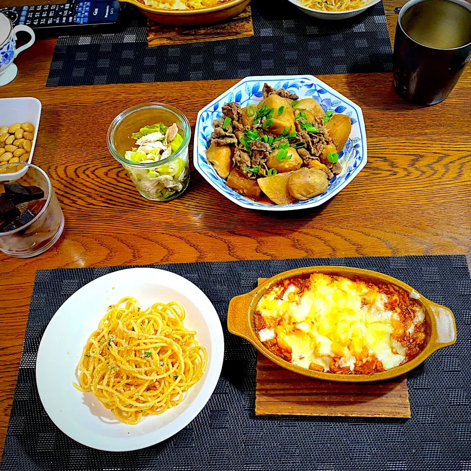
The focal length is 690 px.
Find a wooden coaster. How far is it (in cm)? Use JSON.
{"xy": [326, 394], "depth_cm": 65.8}
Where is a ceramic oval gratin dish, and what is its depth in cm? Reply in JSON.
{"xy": [433, 321], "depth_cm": 63.2}
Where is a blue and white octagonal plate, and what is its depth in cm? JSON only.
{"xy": [303, 91], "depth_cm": 81.5}
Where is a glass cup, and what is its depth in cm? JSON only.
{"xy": [157, 171], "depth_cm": 74.6}
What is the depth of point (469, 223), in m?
0.764
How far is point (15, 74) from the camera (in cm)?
93.2
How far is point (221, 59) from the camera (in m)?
0.924
